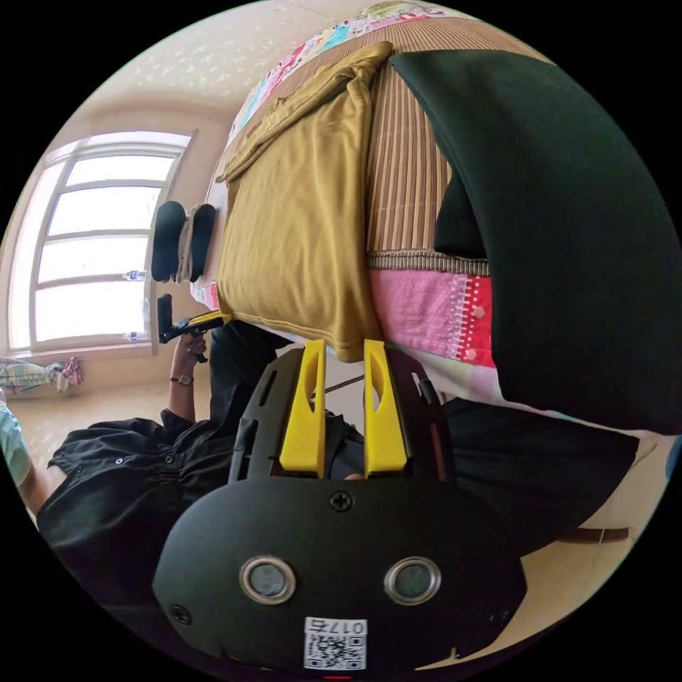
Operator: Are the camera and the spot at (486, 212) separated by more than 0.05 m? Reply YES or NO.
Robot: YES
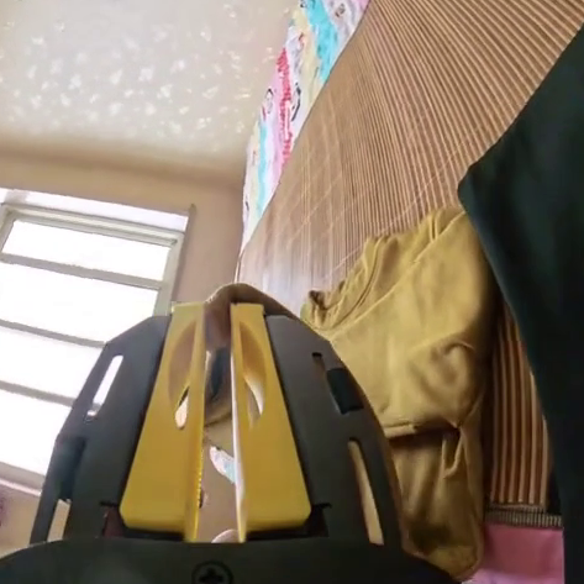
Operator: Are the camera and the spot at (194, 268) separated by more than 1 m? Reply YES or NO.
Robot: YES
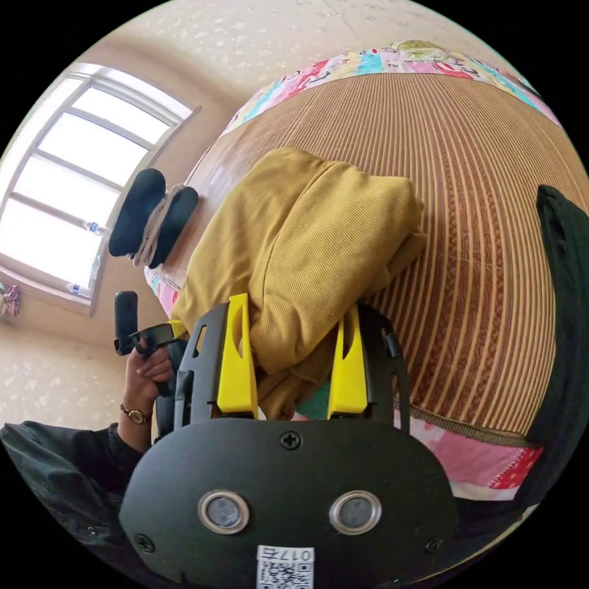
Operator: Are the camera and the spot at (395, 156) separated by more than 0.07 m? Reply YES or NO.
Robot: YES
